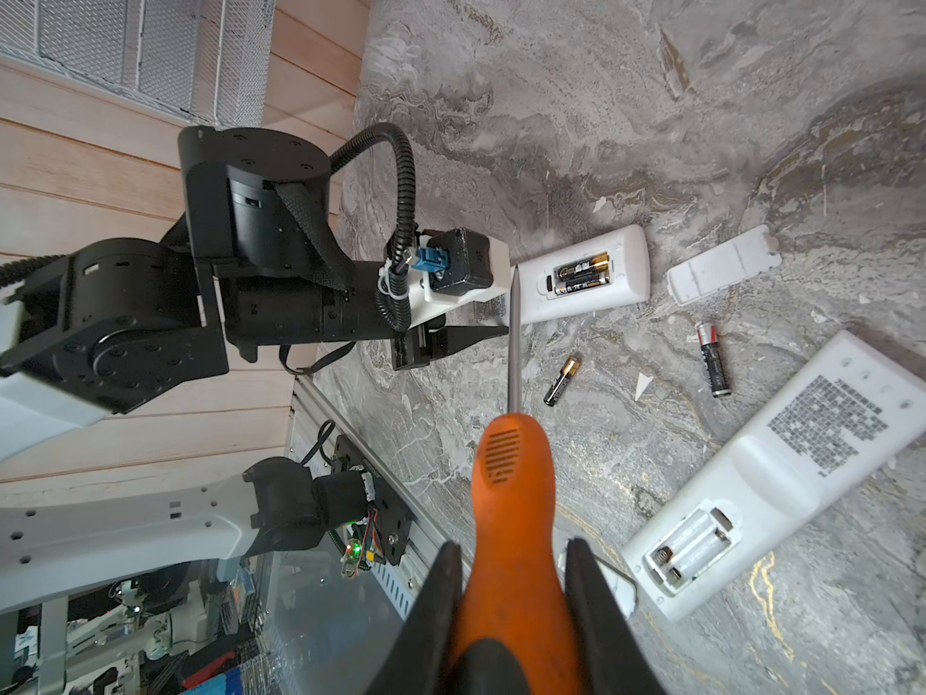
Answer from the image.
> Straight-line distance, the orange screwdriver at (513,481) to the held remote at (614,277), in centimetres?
21 cm
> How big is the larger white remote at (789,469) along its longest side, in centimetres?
17 cm
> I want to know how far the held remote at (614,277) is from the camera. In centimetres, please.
27 cm
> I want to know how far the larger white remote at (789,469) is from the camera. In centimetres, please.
20 cm
